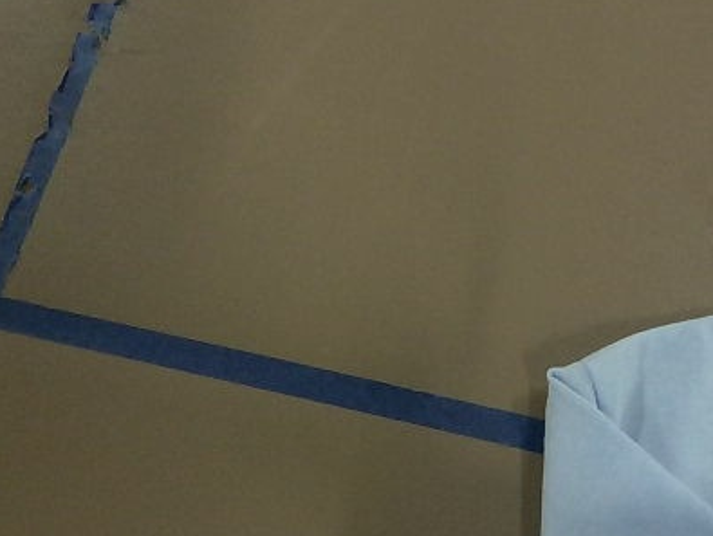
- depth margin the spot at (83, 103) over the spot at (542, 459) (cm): 5.1
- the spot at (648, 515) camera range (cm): 23.3
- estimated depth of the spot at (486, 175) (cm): 27.4
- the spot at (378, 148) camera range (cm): 28.0
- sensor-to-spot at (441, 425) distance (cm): 24.9
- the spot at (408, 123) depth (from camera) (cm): 28.2
